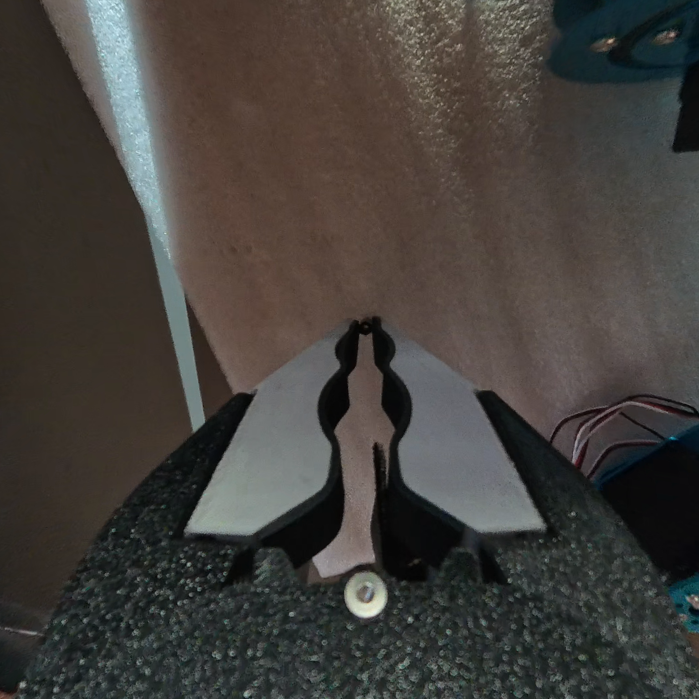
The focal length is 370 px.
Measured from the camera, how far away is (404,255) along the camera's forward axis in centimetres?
15.8

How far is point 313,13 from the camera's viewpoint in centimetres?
14.4

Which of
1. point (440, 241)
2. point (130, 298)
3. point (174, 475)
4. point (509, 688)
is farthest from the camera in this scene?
point (130, 298)

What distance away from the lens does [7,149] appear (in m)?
0.17

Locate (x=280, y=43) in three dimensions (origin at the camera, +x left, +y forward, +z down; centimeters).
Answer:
(2.6, 14.8, -11.9)

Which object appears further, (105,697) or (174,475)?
(174,475)

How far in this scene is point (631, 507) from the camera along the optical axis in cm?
13.8

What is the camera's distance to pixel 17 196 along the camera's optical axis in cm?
17.6

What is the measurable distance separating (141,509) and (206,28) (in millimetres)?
175

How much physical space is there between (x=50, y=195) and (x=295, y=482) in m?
0.18

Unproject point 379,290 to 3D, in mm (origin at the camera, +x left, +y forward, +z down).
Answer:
(-14, 162, -26)

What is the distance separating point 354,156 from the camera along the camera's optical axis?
0.15 metres

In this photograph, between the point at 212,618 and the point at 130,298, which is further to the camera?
the point at 130,298

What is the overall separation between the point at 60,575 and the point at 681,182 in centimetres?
36.2

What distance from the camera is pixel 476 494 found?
6.7cm

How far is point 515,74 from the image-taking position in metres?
0.14

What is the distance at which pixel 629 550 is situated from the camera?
5.7 centimetres

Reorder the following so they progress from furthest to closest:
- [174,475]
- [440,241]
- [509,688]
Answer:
[440,241]
[174,475]
[509,688]

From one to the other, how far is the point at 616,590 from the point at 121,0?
0.24 metres

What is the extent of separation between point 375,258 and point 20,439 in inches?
8.10

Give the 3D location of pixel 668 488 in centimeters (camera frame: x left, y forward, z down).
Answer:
(-12.3, 13.1, 5.3)

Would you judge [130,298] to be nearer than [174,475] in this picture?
No

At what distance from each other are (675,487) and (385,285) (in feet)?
0.45
